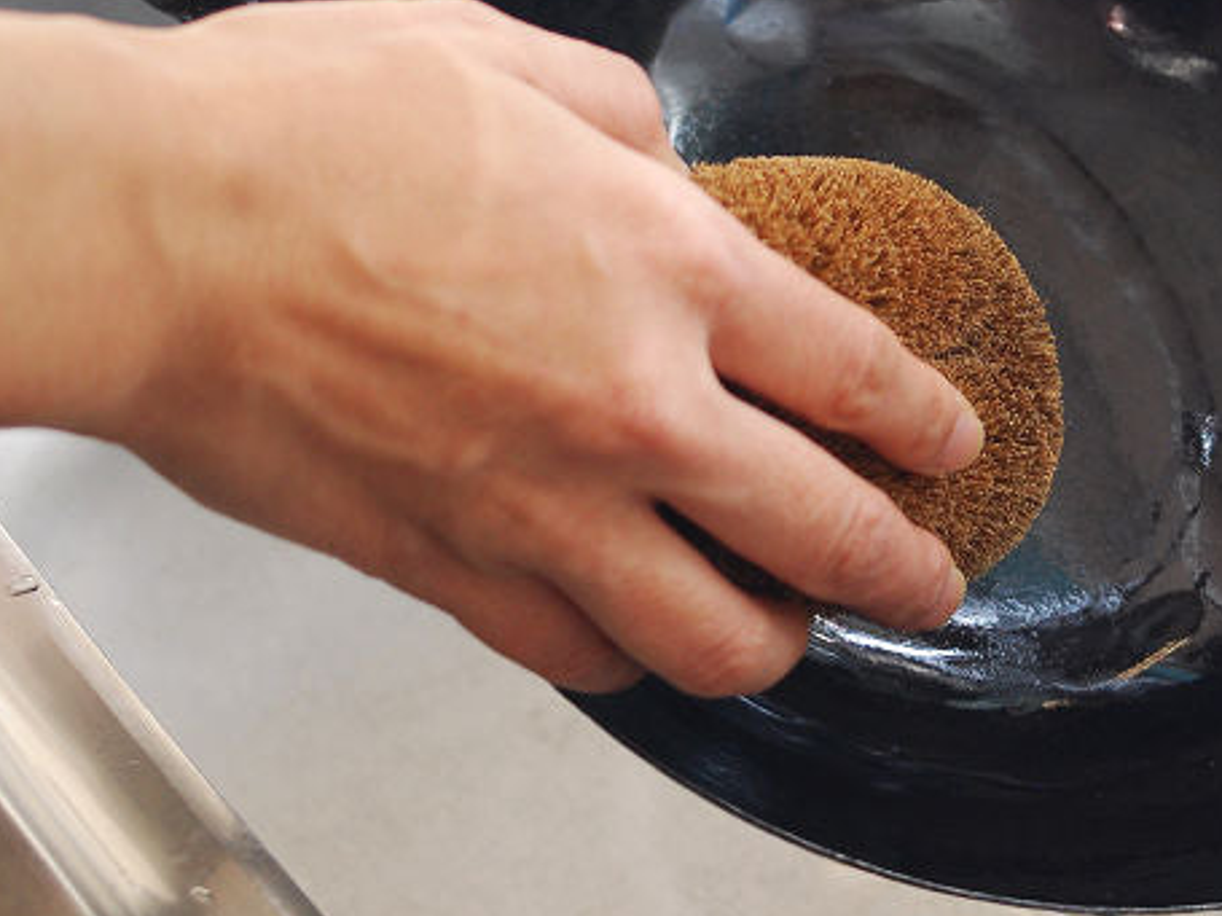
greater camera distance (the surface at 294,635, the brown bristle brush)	The surface at 294,635
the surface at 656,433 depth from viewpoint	34.7 cm
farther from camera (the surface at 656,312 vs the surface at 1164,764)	The surface at 1164,764
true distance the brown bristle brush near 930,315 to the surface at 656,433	10.5 cm
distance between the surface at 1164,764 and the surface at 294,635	22.9 cm
